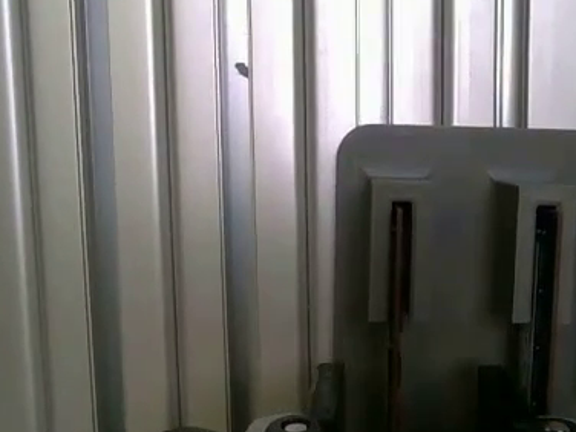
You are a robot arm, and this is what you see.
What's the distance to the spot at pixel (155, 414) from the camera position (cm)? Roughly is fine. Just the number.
19

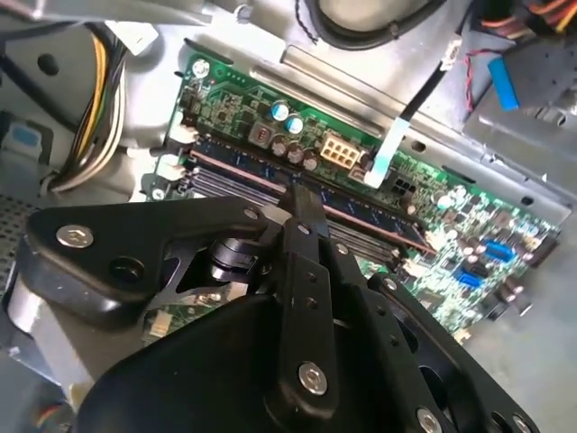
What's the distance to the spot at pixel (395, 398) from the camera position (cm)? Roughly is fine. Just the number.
7

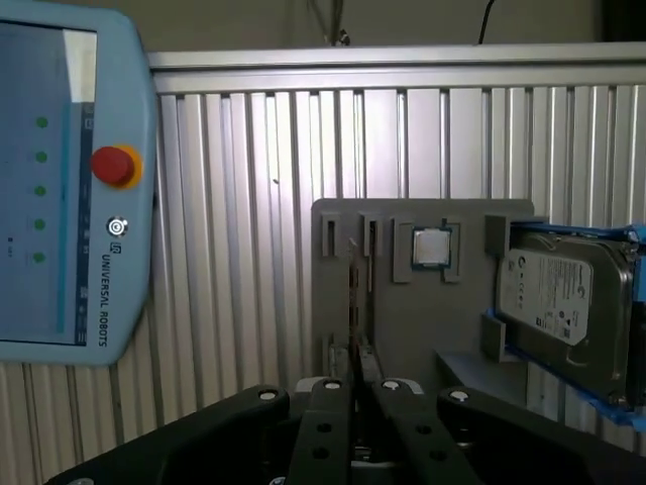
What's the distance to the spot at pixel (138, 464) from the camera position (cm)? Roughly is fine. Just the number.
8

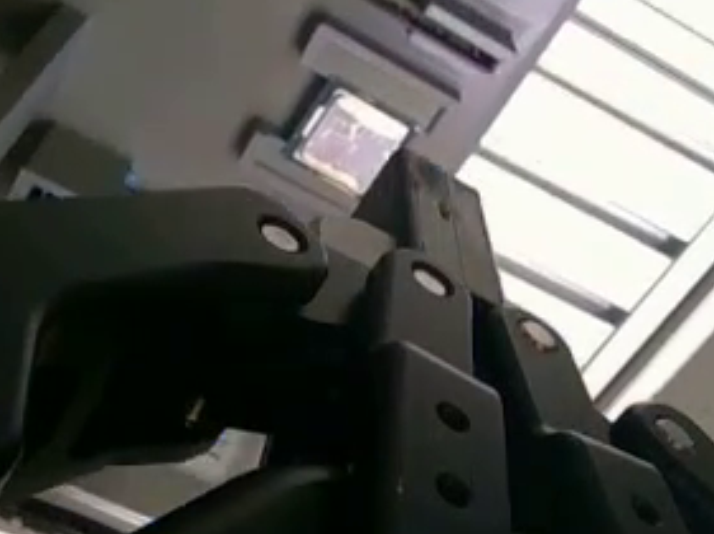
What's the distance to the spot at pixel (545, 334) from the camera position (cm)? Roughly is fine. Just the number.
12

